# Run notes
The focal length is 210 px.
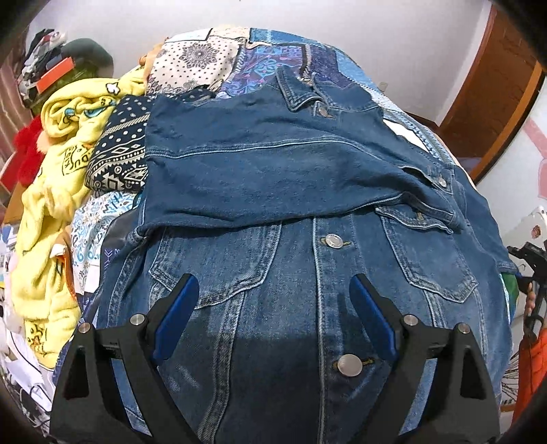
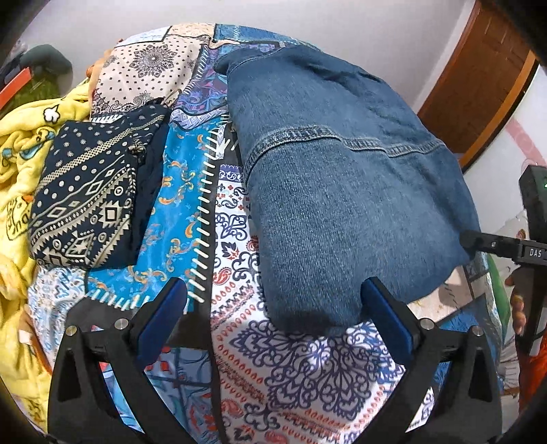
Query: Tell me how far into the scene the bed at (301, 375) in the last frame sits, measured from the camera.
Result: Approximately 4.3 inches.
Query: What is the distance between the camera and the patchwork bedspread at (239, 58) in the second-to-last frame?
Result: 17.8 inches, roughly.
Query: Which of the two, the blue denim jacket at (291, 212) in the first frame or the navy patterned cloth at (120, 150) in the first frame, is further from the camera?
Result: Probably the navy patterned cloth.
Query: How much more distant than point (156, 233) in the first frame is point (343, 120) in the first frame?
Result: 3.4 inches.
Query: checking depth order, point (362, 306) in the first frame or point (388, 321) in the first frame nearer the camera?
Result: Closer: point (388, 321) in the first frame
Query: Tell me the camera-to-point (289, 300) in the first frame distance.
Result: Approximately 5.3 inches.
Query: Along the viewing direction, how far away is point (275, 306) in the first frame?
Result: About 5.3 inches.
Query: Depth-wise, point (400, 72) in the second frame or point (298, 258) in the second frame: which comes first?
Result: Point (298, 258) in the second frame is closer to the camera.
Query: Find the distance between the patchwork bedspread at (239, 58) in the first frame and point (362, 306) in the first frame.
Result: 24.7 inches or so.
